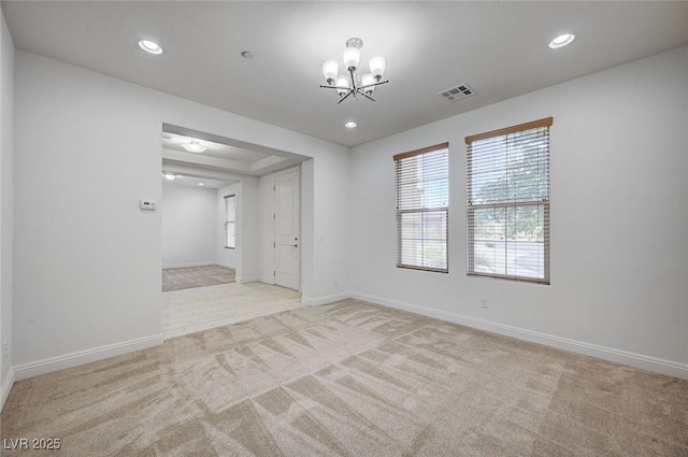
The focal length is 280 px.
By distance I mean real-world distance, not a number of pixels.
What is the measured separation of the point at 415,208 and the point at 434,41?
7.78 ft

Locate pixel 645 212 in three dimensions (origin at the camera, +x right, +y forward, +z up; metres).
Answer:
(2.78, 2.57, 0.15)

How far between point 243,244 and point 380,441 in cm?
596

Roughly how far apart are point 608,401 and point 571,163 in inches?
86.3

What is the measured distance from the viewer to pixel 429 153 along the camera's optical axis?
414cm

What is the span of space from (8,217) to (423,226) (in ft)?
14.3

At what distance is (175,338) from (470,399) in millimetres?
3182

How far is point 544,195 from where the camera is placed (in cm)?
312

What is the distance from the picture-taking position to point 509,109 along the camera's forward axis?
3.36 metres

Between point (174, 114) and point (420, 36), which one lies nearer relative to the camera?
point (420, 36)

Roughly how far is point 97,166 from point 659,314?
17.9ft

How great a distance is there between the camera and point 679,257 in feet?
7.96

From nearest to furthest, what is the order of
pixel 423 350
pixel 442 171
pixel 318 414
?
1. pixel 318 414
2. pixel 423 350
3. pixel 442 171

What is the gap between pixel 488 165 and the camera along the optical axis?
11.6 ft

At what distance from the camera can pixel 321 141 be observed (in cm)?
486

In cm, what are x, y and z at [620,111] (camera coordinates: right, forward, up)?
(267, 269, 113)

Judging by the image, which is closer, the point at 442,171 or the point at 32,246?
the point at 32,246

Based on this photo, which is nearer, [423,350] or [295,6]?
[295,6]

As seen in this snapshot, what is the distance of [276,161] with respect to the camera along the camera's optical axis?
5676mm

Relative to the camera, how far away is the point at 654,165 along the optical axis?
253 cm

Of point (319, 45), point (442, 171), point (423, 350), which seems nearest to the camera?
point (319, 45)

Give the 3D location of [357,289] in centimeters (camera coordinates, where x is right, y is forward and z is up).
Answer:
(25, 514, -113)

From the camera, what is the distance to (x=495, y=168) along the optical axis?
11.4ft
